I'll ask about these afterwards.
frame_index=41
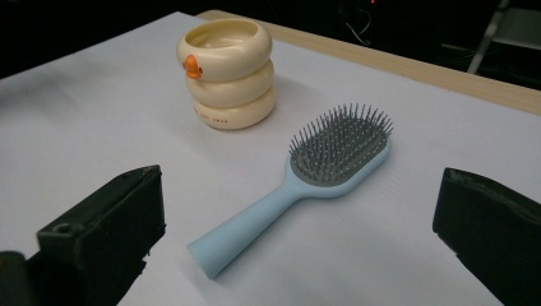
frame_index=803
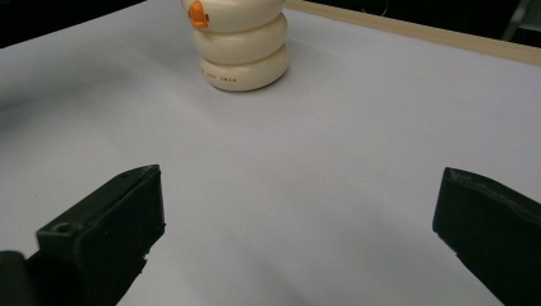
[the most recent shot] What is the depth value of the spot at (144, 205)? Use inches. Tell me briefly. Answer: 3.0 inches or so.
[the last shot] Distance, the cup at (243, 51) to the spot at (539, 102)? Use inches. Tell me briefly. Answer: Estimated: 10.9 inches.
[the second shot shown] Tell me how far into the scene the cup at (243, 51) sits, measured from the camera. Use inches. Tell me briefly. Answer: The cup at (243, 51) sits about 10.5 inches away.
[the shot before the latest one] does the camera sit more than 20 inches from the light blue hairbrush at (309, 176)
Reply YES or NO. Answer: NO
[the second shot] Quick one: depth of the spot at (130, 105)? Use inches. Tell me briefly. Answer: About 12.3 inches.
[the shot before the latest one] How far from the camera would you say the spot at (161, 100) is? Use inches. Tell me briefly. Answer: That's 15.5 inches.
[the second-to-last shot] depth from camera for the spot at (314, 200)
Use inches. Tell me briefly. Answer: About 9.9 inches.
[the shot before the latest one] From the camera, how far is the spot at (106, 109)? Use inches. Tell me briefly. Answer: 15.3 inches or so.
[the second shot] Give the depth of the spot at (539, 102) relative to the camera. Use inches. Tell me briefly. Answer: The depth is 9.9 inches.
